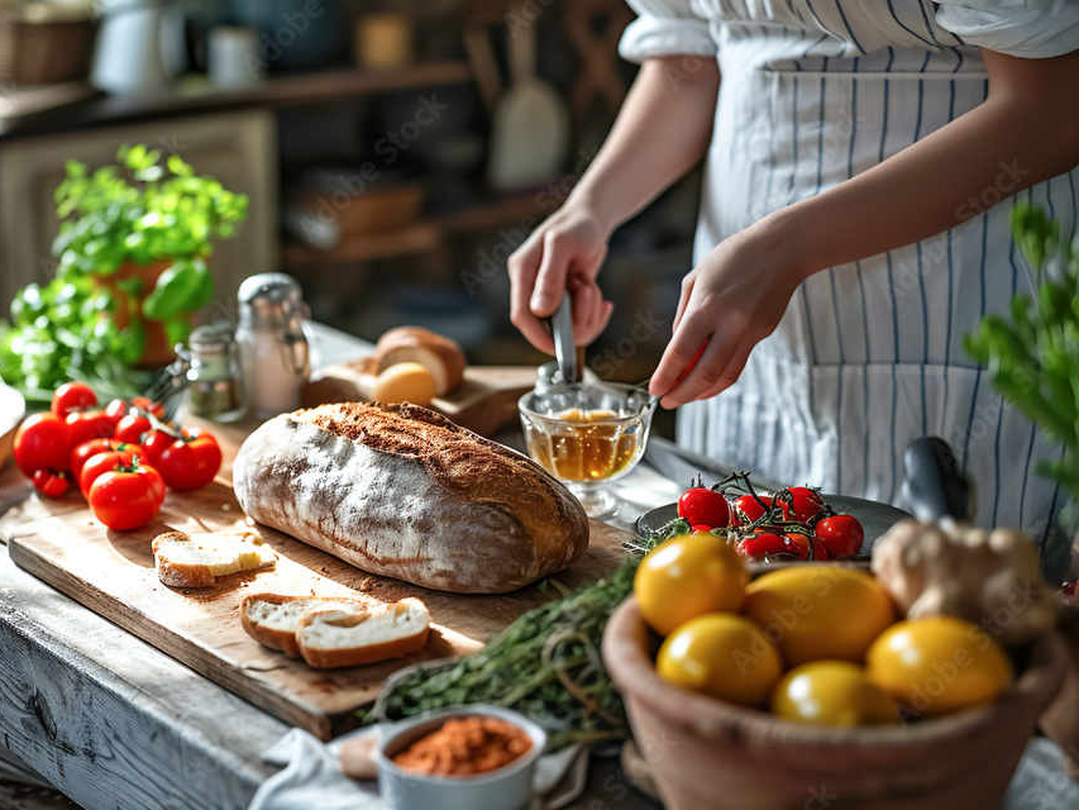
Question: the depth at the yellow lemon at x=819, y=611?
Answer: It's 109.7 centimetres away.

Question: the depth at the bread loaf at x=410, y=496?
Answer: It's 145.9 centimetres away.

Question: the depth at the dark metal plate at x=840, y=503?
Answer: It's 153.1 centimetres away.

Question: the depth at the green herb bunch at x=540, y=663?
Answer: It's 123.6 centimetres away.

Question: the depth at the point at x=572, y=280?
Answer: It's 176.1 centimetres away.

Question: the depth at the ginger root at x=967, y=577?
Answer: It's 107.5 centimetres away.

